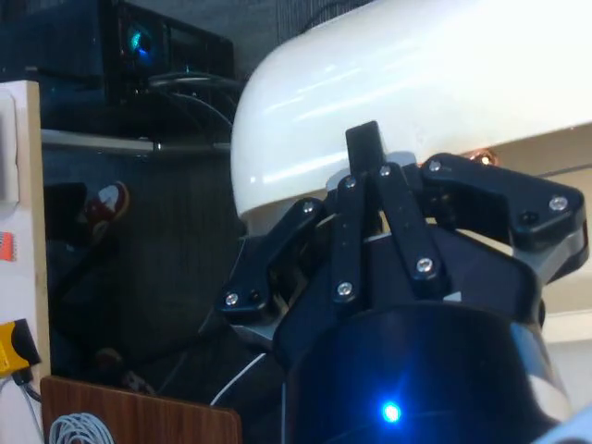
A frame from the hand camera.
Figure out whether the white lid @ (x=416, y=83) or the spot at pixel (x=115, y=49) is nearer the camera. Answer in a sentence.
Between the white lid @ (x=416, y=83) and the spot at pixel (x=115, y=49), the nearer to the camera turns out to be the white lid @ (x=416, y=83).
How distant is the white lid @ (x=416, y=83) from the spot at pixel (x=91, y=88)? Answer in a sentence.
The distance separating the spot at pixel (x=91, y=88) and the white lid @ (x=416, y=83) is roughly 39.1 in.
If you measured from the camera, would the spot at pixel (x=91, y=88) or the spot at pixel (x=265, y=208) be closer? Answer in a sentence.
From the camera's viewpoint, the closer of the spot at pixel (x=91, y=88) and the spot at pixel (x=265, y=208) is the spot at pixel (x=265, y=208).
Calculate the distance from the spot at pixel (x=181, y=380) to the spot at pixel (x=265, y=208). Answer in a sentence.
Between the spot at pixel (x=181, y=380) and the spot at pixel (x=265, y=208), the distance is 60.6 in.
